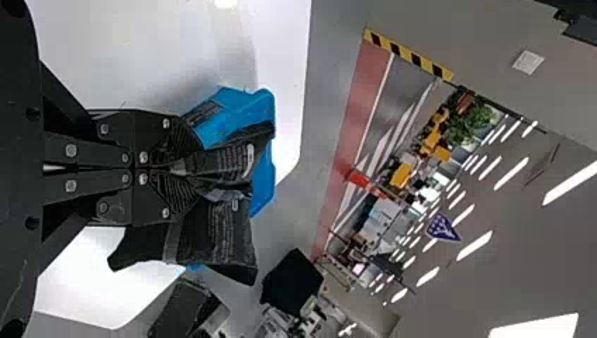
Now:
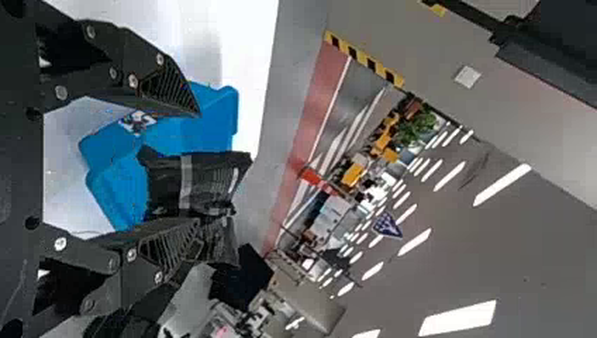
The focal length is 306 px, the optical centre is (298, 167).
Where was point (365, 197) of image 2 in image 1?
[416, 199]
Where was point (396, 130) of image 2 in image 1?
[446, 126]
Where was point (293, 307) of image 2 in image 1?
[345, 313]
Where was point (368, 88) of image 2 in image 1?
[414, 84]
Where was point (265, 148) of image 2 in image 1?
[308, 149]
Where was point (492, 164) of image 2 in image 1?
[562, 157]
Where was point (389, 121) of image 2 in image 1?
[438, 118]
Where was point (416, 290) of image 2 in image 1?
[478, 298]
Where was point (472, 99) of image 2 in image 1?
[534, 86]
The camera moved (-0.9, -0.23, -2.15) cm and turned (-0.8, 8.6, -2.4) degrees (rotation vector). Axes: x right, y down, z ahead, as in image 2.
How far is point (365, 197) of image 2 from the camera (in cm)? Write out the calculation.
Same point in image 1: (416, 199)
Lens distortion: small
Without the rotation = (416, 199) rotated by (0.8, -8.6, 2.4) degrees = (364, 197)
Parallax in x = 364 - 365 = -1 px, too small to triangulate
Depth by eye ≈ 951.5 cm
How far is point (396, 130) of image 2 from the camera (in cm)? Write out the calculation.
Same point in image 1: (446, 126)
Lens distortion: small
Without the rotation = (446, 126) rotated by (0.8, -8.6, 2.4) degrees = (395, 129)
Parallax in x = 395 - 396 = -1 px, too small to triangulate
Depth by eye ≈ 1033.0 cm
